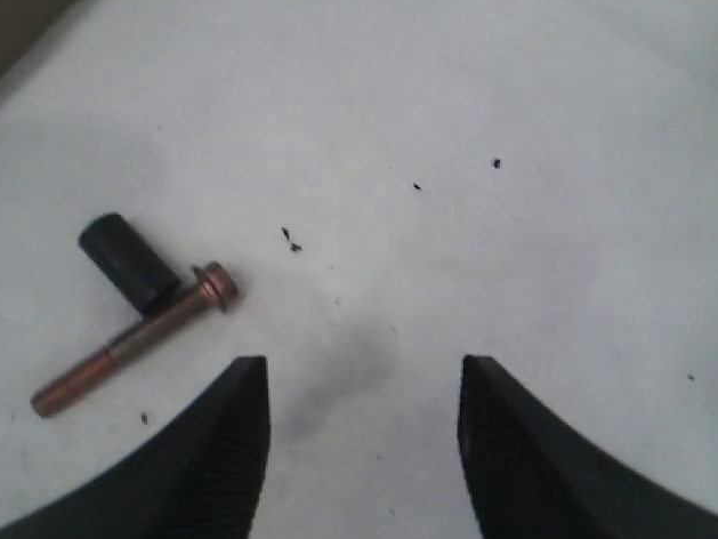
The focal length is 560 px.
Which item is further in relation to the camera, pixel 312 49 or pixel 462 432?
pixel 312 49

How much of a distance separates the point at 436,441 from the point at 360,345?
45mm

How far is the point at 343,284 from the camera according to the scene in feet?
0.722

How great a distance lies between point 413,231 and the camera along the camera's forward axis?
0.765 ft

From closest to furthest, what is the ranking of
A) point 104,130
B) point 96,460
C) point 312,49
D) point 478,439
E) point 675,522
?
point 675,522, point 478,439, point 96,460, point 104,130, point 312,49

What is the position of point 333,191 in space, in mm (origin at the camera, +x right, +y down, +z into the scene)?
(-10, -32, 230)

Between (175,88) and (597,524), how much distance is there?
0.218m

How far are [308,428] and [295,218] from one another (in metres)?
0.080

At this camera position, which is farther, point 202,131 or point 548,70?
point 548,70

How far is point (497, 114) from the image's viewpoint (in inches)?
10.18

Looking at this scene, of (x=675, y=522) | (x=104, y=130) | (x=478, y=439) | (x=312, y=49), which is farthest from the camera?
(x=312, y=49)

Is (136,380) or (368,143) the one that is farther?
(368,143)

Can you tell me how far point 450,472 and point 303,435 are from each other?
0.055 m

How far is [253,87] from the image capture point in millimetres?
235

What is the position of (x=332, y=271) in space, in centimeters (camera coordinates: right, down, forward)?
(-1.0, 0.1, 22.1)

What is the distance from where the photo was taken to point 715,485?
23.0 cm

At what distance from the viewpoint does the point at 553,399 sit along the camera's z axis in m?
0.226

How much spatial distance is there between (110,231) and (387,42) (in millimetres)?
148

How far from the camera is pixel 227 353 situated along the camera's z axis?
0.204 meters

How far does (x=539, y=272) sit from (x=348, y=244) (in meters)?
0.083

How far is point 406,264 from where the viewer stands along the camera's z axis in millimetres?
228

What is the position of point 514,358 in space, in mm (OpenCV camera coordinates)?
(62, 35, 227)

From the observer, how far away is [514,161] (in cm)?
25.3
